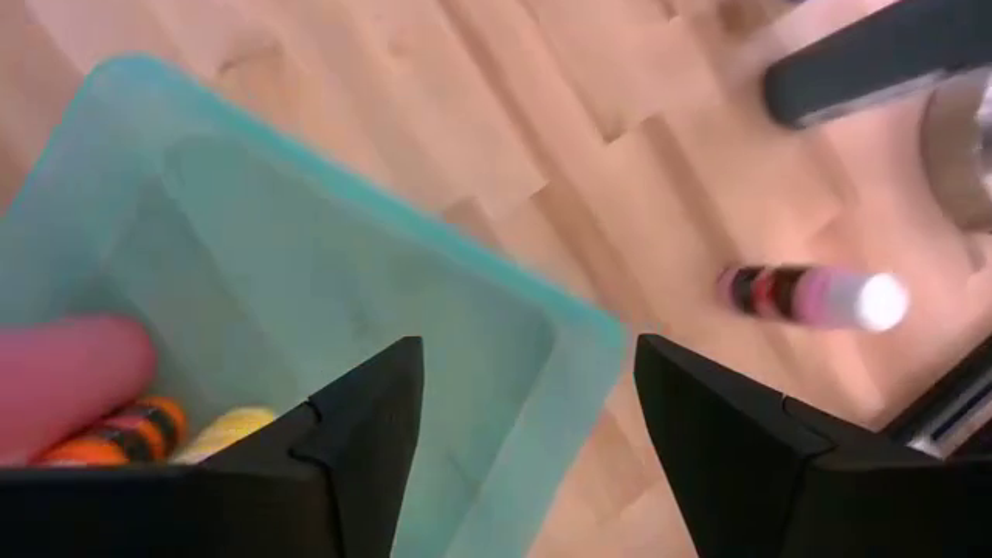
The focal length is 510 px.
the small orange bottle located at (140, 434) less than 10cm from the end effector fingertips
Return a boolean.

false

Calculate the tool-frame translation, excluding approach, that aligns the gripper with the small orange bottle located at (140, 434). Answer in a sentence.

Go 16.3cm left and 8.4cm down.

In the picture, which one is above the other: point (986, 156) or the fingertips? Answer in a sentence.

Point (986, 156) appears above the fingertips in the picture.

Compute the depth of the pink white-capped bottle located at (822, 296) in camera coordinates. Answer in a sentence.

It's roughly 24.9cm from the lens.

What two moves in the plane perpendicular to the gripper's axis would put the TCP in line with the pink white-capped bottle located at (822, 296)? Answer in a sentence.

Go 15.3cm right and 4.1cm down.

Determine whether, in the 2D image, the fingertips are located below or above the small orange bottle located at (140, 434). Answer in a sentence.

The fingertips appear above the small orange bottle located at (140, 434) in the 2D image.

